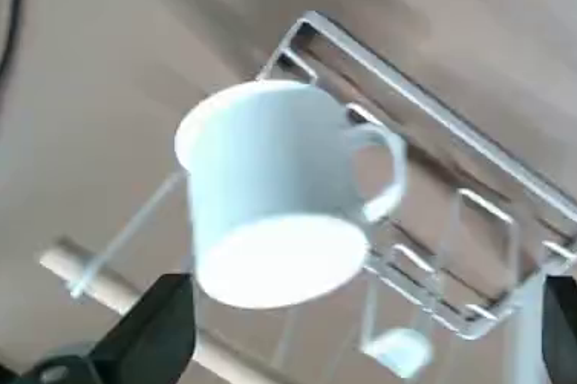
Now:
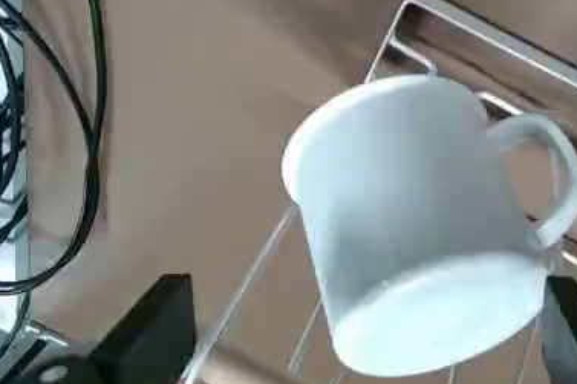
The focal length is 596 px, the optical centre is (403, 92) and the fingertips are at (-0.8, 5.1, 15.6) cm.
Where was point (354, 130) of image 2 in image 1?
[240, 115]
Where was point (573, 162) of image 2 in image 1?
[401, 164]
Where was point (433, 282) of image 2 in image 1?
[279, 228]
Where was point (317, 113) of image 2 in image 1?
[212, 99]
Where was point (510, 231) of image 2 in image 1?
[340, 202]
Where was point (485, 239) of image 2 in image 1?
[321, 204]
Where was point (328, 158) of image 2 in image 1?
[217, 133]
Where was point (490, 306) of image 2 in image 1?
[317, 254]
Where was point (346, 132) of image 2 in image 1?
[234, 116]
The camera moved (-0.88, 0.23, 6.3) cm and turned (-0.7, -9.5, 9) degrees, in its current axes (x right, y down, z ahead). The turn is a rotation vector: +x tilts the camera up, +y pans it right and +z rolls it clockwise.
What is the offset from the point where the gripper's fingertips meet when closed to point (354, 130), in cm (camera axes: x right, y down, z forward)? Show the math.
Same point in image 1: (240, 115)
Lens distortion: small
Without the rotation = (240, 115) rotated by (0.7, 9.5, -9) degrees = (347, 124)
Disparity in x = 347 − 354 = -7 px, too small to triangulate
Depth ≈ 18.6 cm
Right of the camera = (x − centre x) × depth ÷ focal length = (354 − 403) × 18.6 ÷ 596 = -1.5 cm
Down from the camera = (y − centre y) × depth ÷ focal length = (130 − 92) × 18.6 ÷ 596 = 1.2 cm
Offset = (right, down, depth) − fingertips = (-1.5, 1.2, 18.6) − (-0.8, 5.1, 15.6) = (-0.7, -3.9, 3.0) cm
If I closed now, would that point be between the fingertips? no
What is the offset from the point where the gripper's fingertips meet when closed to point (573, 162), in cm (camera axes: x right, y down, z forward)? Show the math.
Same point in image 1: (401, 164)
Lens distortion: small
Without the rotation = (401, 164) rotated by (0.7, 9.5, -9) degrees = (511, 149)
Disparity in x = 511 − 573 = -62 px
Pixels from centre = 511 − 403 = 108 px
Depth = (focal length × move right − pixels from centre × move ahead) ÷ disparity = (596 × (-0.88) − 108 × 6.3) ÷ (-62) = (-524.48 − 680.4) ÷ (-62) = -1204.88 ÷ (-62) = 19.4 cm
Right of the camera = (x − centre x) × depth ÷ focal length = (573 − 403) × 19.4 ÷ 596 = 5.5 cm
Down from the camera = (y − centre y) × depth ÷ focal length = (162 − 92) × 19.4 ÷ 596 = 2.3 cm
Offset = (right, down, depth) − fingertips = (5.5, 2.3, 19.4) − (-0.8, 5.1, 15.6) = (6.3, -2.8, 3.8) cm
If I closed now, would that point be between the fingertips? no
